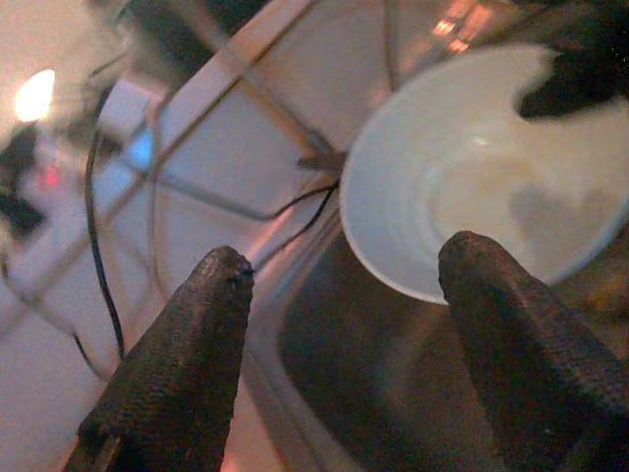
I'm wondering how far the point at [67, 283] is from the white bowl located at [472, 186].
1) 864 millimeters
2) 1733 millimeters
3) 431 millimeters
3
What distance is there between the point at [513, 438] and the point at [157, 161]?
1) 3846 millimeters
2) 1906 millimeters
3) 945 millimeters
4) 468 millimeters
4
How much distance separates the camera from the point at [54, 156]?
1) 223 millimeters
2) 451 millimeters
3) 110 millimeters
4) 54 millimeters
2
Which object has the greater depth, the point at [3, 317] or the point at [218, 261]?
1) the point at [218, 261]
2) the point at [3, 317]
2
